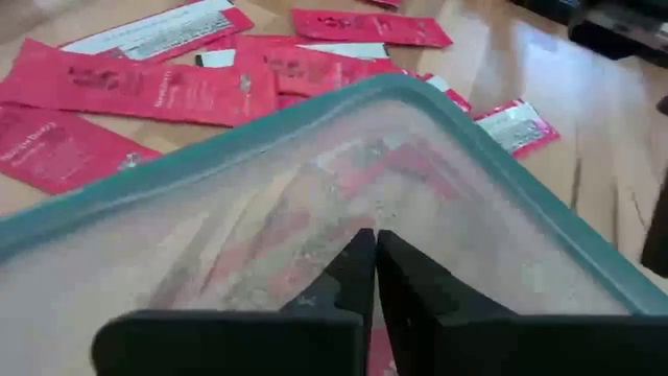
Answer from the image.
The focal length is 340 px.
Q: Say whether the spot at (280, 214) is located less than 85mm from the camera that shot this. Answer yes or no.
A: No
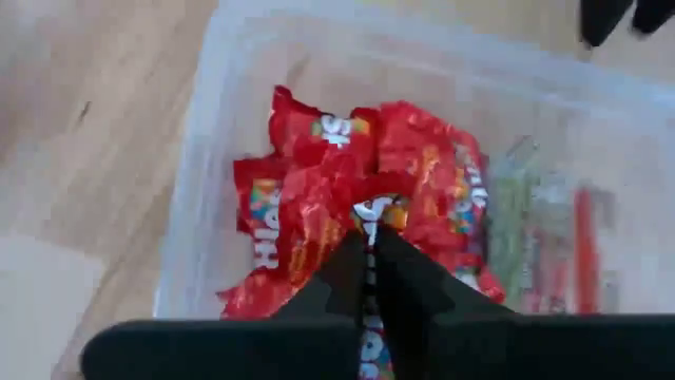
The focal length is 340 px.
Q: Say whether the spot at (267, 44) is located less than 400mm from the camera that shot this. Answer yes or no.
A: Yes
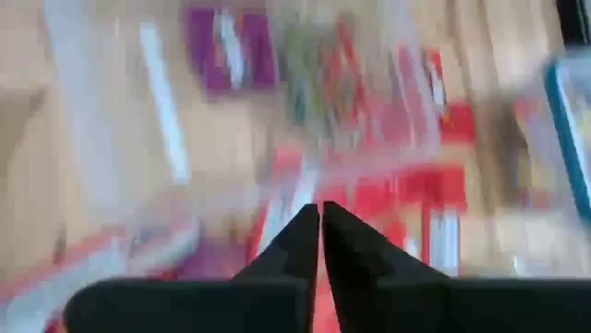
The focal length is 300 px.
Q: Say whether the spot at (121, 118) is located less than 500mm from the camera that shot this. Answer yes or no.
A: Yes
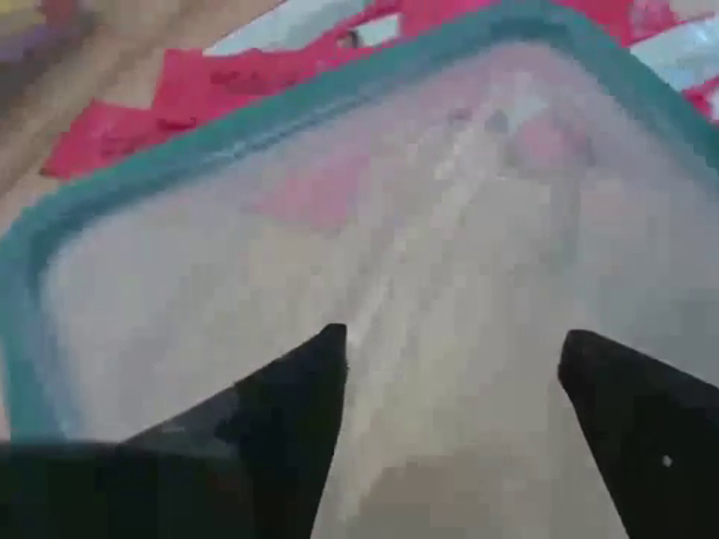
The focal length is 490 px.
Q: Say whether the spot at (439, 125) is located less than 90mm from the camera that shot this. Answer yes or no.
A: No
